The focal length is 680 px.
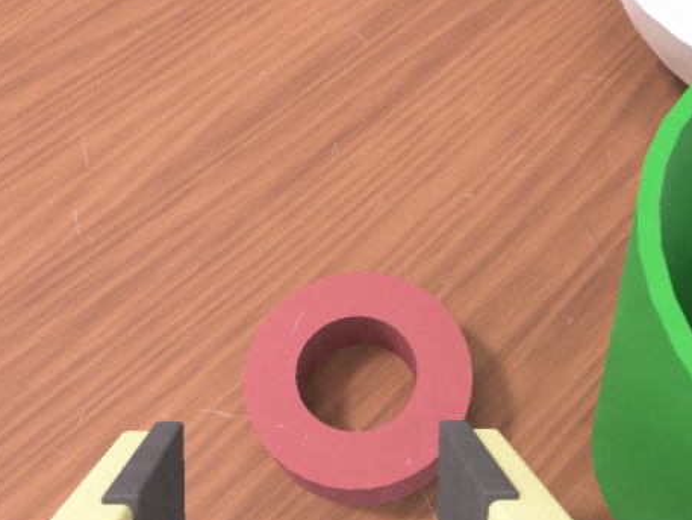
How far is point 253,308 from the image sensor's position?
21.3 cm

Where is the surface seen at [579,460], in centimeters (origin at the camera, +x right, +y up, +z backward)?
(6.1, -5.2, -18.0)

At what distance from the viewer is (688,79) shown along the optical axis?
8.11 inches

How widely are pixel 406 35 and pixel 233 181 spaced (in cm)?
9.2

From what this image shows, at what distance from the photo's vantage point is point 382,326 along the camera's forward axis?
0.618 ft

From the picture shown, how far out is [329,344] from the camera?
0.646ft

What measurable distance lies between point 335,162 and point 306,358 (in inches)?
3.12

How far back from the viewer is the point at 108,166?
9.82 inches

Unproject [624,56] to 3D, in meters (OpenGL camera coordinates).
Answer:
(0.102, 0.074, -0.251)

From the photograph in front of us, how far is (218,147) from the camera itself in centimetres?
24.8

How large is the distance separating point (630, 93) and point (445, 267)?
96 millimetres

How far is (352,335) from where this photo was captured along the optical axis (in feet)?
0.65

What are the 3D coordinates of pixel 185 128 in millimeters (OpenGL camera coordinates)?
(-60, 50, -255)

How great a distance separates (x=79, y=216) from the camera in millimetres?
239

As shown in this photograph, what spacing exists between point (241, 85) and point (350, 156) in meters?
0.06

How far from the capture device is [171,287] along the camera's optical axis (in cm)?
22.0
